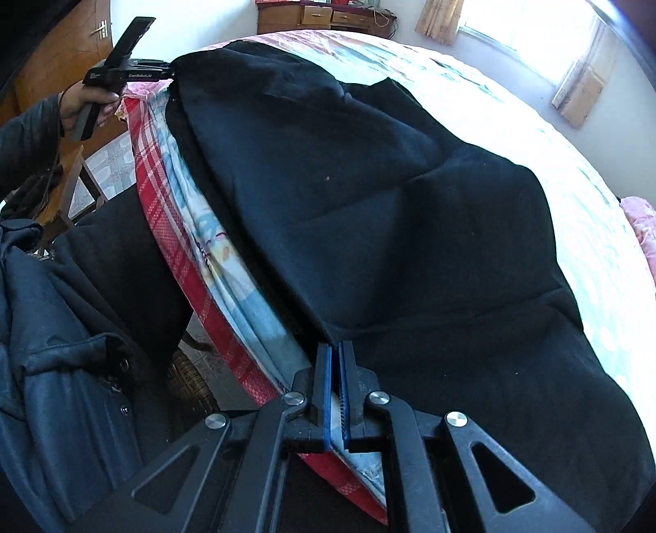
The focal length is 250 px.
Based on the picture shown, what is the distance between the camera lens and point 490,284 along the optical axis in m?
0.140

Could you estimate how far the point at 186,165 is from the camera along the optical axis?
0.577 feet

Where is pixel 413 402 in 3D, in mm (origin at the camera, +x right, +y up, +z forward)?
(48, -68, 126)

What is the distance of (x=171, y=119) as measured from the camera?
197mm

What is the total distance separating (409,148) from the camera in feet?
0.578

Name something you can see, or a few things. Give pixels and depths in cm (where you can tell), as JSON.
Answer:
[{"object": "bed", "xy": [533, 123]}, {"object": "pants", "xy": [390, 197], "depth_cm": 16.4}]

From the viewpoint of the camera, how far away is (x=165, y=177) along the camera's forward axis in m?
0.182

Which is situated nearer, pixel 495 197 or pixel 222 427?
pixel 222 427

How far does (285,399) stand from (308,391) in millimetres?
10

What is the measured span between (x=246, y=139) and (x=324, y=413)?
0.206 meters

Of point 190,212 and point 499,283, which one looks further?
point 190,212

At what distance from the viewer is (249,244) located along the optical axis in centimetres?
14.9

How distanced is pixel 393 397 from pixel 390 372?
5.8 centimetres

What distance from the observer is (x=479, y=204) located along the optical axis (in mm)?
148

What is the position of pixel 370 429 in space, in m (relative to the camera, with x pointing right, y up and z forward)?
(0.012, -0.044, 0.066)

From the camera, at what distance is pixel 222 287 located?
5.69 inches

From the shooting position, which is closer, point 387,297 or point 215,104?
point 387,297

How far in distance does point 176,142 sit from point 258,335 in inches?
8.28
